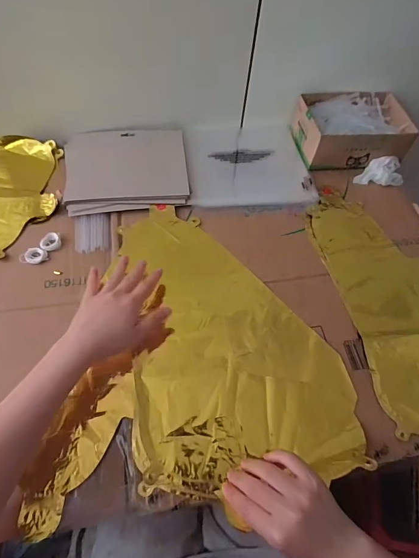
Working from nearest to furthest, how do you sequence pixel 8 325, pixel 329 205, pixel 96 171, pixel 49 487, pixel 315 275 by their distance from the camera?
1. pixel 49 487
2. pixel 8 325
3. pixel 315 275
4. pixel 329 205
5. pixel 96 171

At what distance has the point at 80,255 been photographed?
492 millimetres

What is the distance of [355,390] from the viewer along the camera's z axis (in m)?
0.42

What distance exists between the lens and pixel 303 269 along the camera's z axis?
500mm

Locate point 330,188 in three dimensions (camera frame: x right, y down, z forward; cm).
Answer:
(21.0, -15.8, 58.5)

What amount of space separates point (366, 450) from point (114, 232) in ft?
1.44

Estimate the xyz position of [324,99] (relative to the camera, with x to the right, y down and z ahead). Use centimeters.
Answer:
(21.5, -33.5, 62.7)

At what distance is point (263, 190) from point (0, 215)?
481 mm

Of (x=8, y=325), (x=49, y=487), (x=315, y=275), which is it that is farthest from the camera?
(x=315, y=275)

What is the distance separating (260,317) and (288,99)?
0.43 metres

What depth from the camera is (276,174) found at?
27.01 inches

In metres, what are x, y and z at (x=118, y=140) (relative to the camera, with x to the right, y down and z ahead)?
(-0.166, -0.253, 0.616)

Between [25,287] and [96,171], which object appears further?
[96,171]

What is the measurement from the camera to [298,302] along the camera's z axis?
1.569 ft

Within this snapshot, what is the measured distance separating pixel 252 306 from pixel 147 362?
6.12 inches

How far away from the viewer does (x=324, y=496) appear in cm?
32.9

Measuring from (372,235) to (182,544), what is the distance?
533mm

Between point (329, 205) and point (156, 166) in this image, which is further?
point (156, 166)

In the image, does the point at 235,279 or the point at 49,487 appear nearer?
the point at 49,487

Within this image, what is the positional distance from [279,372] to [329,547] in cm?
17.5

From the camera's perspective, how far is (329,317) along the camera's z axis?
46.8 centimetres

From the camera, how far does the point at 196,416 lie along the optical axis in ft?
1.31

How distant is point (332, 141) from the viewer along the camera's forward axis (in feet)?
1.87
